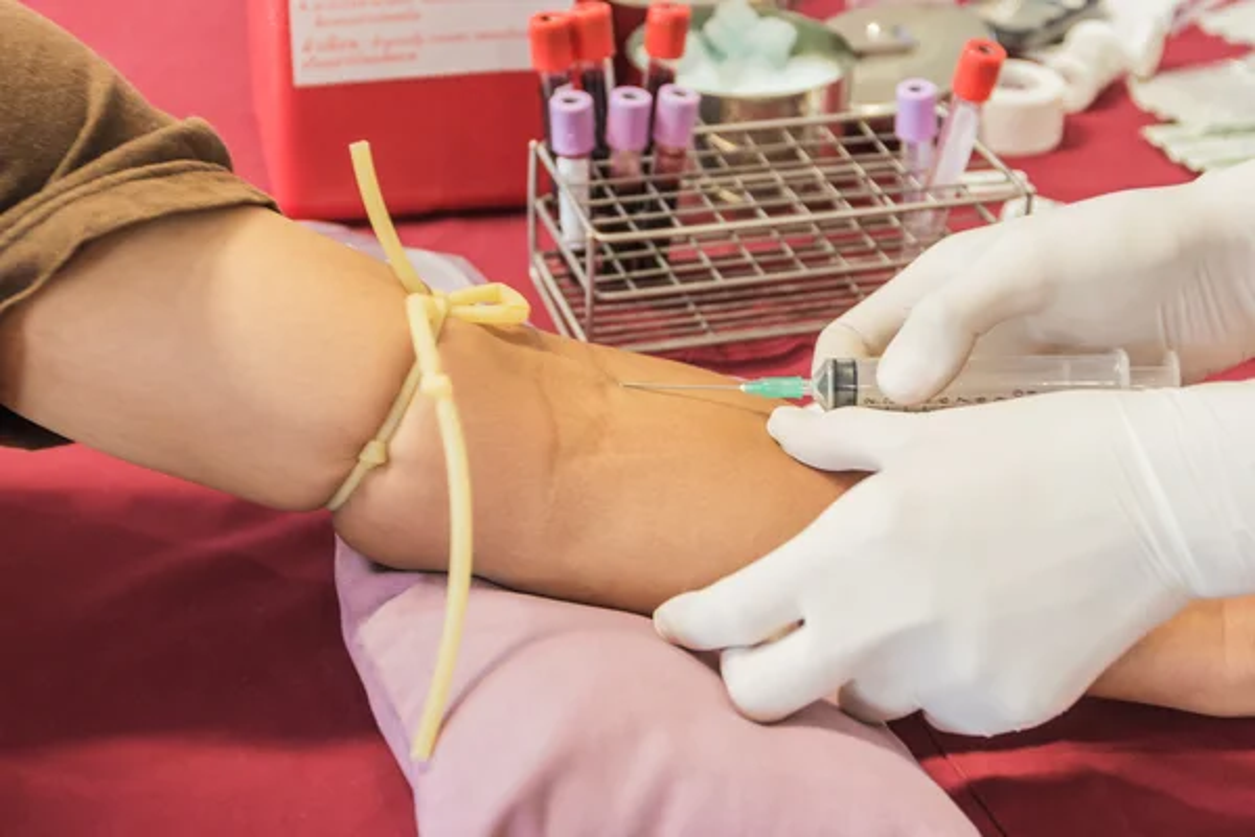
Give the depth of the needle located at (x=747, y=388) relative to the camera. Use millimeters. 508 mm
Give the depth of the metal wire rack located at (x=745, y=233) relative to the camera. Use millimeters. 678 mm
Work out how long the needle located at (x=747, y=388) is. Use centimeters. 4.9 cm
